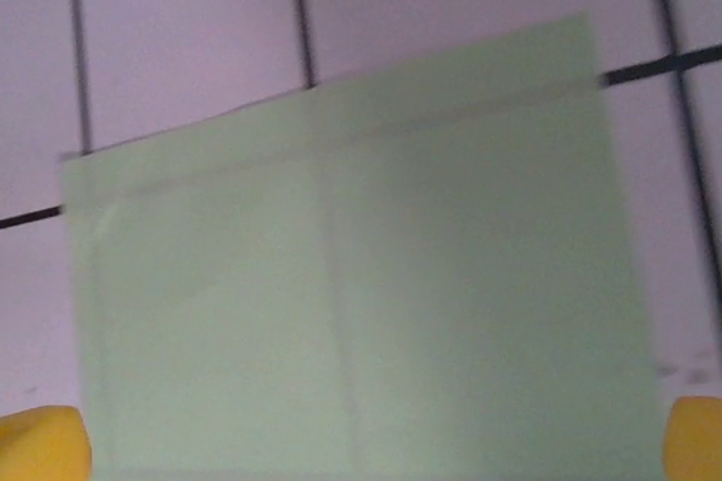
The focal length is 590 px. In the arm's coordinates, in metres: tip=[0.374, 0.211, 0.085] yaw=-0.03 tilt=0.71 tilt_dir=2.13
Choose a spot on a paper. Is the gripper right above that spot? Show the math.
Paper: at (364, 327)
Going straight down, the gripper lands at: (485, 371)
Offset right in the image ~ -0.035 m
Offset up in the image ~ 0.012 m
Image right, in the arm's axes = (cos(yaw), sin(yaw)) = (cos(-0.03), sin(-0.03)) = (1.000, -0.030)
Image up, in the arm's axes = (-sin(yaw), cos(yaw)) = (0.030, 1.000)
Move = offset right * image right + offset up * image up = -0.035 * (1.000, -0.030) + 0.012 * (0.030, 1.000) = (-0.035, 0.013) m
Goal = tip + move = (0.374, 0.211) + (-0.035, 0.013) = (0.339, 0.224) m
Length of the move = sqrt((-0.035)**2 + 0.013**2) = 0.037 m
Lined up (within 0.02 m)? 0.037 >= 0.02, so no
